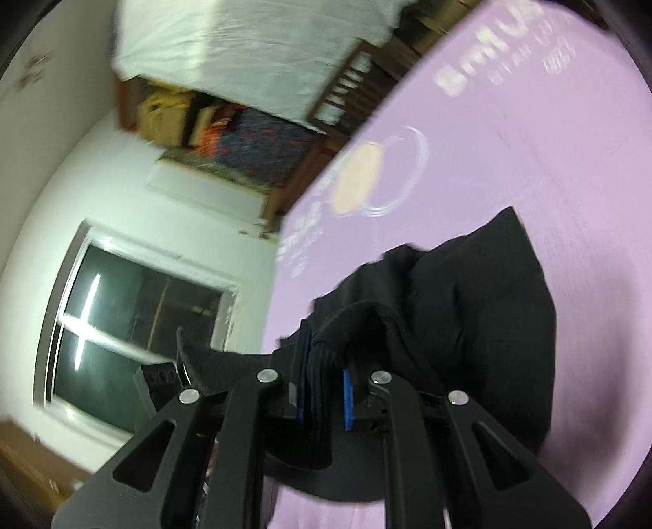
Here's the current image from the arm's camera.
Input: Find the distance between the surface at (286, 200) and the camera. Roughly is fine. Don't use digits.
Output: one hundred fifty-three centimetres
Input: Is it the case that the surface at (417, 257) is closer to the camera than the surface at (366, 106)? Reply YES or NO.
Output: YES
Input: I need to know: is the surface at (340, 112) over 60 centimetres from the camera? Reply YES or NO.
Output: YES
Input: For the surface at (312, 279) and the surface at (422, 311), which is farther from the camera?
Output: the surface at (312, 279)
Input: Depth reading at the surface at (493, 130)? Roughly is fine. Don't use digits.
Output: nineteen centimetres
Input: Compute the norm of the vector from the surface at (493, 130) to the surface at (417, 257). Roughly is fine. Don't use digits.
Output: seventeen centimetres
